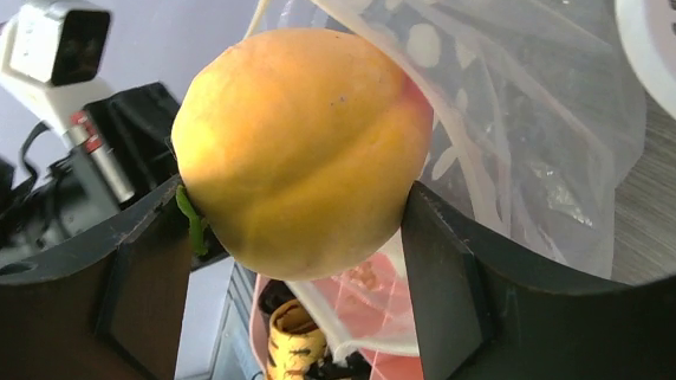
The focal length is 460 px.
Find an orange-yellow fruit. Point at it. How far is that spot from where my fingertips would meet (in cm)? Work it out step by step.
Where the fingertips would meet: at (302, 184), depth ≈ 14.9 cm
Orange-yellow fruit: at (298, 147), depth ≈ 11.5 cm
Forward = object depth − fingertip depth = 11.5 − 14.9 = -3.4 cm
Right of the fingertips ≈ 0.0 cm
Down from the fingertips ≈ -1.3 cm
Straight-line distance = √(forward² + right² + down²) = √((-3.4)² + 0.0² + (-1.3)²) = 3.6 cm
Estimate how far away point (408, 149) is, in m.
0.124
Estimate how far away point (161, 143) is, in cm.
23.6
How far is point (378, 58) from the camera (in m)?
0.131
